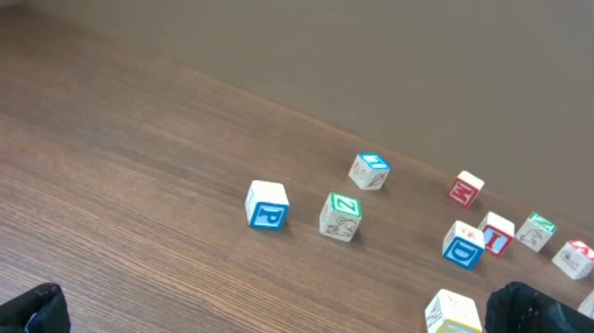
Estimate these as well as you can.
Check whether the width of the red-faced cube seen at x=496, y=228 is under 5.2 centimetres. Yes
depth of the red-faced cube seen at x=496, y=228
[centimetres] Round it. Roughly 47 centimetres.
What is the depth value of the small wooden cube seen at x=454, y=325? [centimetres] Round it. Roughly 33 centimetres.
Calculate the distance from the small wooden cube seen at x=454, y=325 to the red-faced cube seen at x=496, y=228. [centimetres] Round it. Looks like 18 centimetres.
